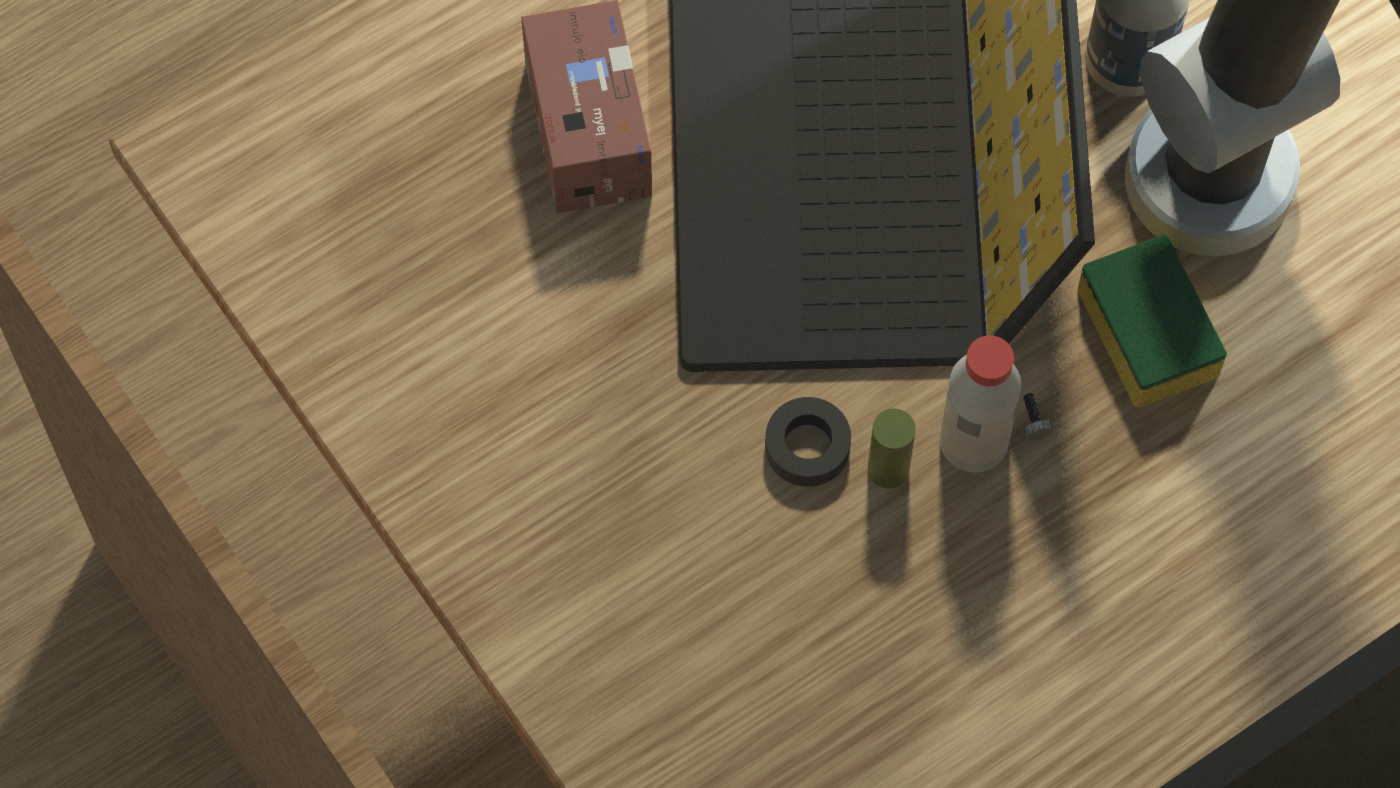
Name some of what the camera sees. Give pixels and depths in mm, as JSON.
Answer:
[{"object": "laptop", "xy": [872, 177], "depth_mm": 2494}, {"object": "bottle", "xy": [980, 406], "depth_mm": 2326}]

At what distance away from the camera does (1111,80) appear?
2.519 m

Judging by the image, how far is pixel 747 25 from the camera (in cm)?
254.0

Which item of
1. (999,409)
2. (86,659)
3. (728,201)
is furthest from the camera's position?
(86,659)

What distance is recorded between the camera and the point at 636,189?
248.6cm

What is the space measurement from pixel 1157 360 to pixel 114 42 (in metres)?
1.246

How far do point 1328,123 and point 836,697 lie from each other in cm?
54.8

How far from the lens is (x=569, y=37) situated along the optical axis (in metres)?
2.469

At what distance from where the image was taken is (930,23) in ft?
8.334

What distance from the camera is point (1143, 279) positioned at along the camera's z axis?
243.5cm

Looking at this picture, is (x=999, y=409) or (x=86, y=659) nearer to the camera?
(x=999, y=409)

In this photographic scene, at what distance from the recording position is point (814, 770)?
2.342m

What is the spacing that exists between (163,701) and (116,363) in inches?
12.43

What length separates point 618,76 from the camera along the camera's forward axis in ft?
8.064

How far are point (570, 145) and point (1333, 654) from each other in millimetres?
611

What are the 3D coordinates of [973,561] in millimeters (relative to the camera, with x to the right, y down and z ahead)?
(182, 111, 2398)

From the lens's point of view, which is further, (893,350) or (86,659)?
(86,659)

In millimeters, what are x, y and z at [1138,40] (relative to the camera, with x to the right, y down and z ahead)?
(299, -241, 2457)
